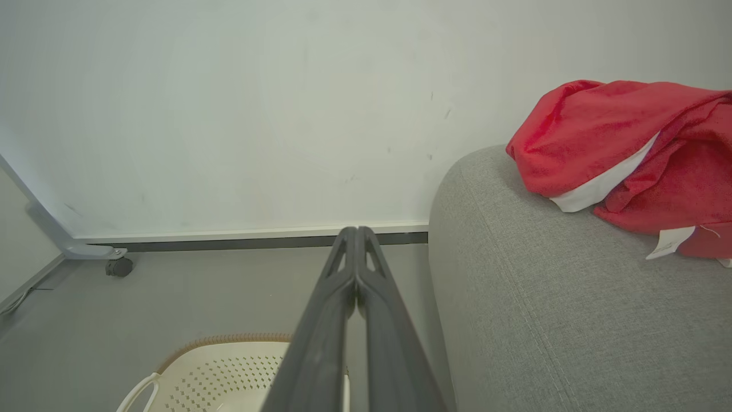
Query: Is pixel (524, 285) farther from the camera than pixel (91, 250), or is it the other way around? Reply in plain English.
Result: Pixel (91, 250) is more distant.
Query: In terms of depth, which comes first from the camera: pixel (381, 171) or pixel (640, 91)? Reply in plain English.
Result: That would be pixel (640, 91).
Query: Please identify which of pixel (203, 182) and pixel (625, 205) is nearest the camera. Reply in plain English.
Result: That would be pixel (625, 205).
Query: What's the range from the camera to pixel (613, 257)? (in millimeters) Reply in plain English.
Result: 226 millimeters.
Query: How distant is pixel (203, 182) from pixel (524, 285)? (in millimeters) Reply in plain English.
Result: approx 734 millimeters
